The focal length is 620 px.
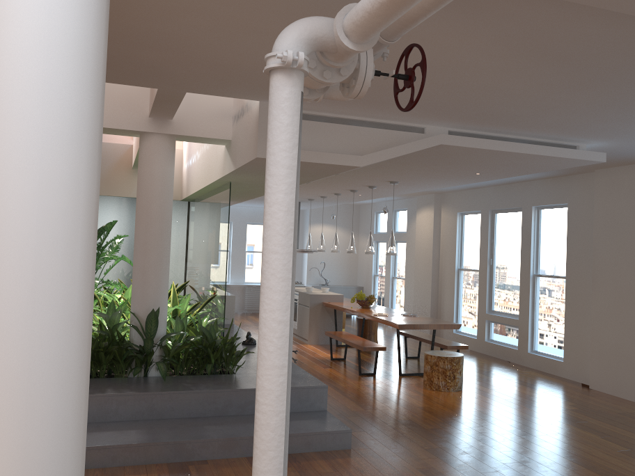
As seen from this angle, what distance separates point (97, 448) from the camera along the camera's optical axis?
432 centimetres

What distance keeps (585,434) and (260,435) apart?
15.4 feet

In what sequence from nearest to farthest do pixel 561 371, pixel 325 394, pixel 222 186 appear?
pixel 325 394
pixel 222 186
pixel 561 371

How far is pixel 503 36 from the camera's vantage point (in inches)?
124

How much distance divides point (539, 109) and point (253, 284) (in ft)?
35.9

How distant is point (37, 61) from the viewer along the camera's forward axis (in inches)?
58.1

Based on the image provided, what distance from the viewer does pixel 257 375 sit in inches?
73.4

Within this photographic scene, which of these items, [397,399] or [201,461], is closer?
[201,461]

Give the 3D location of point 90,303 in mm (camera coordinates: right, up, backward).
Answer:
(-592, -171, -1624)

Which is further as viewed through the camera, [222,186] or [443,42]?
[222,186]

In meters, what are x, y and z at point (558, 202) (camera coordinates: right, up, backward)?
(3.32, 0.49, -8.42)

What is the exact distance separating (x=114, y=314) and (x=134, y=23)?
317 cm

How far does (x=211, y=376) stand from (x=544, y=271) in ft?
17.5

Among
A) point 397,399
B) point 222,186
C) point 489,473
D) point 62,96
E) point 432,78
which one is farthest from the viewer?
point 222,186

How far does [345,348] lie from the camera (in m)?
8.92

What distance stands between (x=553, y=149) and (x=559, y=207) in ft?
10.2

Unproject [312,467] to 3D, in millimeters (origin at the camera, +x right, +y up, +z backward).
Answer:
(-32, -1656, -4485)

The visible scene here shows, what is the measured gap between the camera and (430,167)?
22.1 ft

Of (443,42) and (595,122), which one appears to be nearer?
(443,42)

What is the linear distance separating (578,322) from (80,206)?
764cm

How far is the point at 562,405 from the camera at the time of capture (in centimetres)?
664

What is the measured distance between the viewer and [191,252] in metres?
9.49

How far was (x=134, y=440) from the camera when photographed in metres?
4.46
